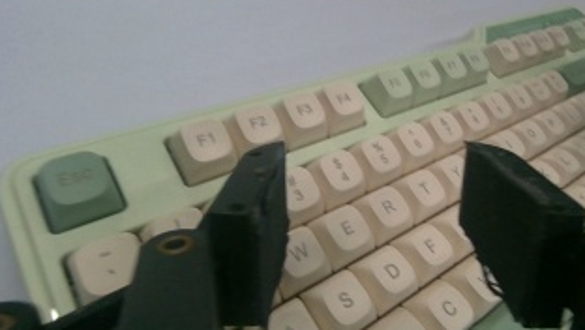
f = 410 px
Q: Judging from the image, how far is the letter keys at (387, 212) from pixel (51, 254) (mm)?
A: 99 millimeters
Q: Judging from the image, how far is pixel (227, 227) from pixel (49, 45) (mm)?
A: 166 millimeters
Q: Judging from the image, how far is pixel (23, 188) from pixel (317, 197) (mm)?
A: 84 millimeters
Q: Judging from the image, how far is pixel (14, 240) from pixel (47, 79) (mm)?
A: 95 millimeters
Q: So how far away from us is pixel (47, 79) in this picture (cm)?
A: 18.5 centimeters
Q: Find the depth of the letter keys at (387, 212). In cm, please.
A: 13.8 centimeters
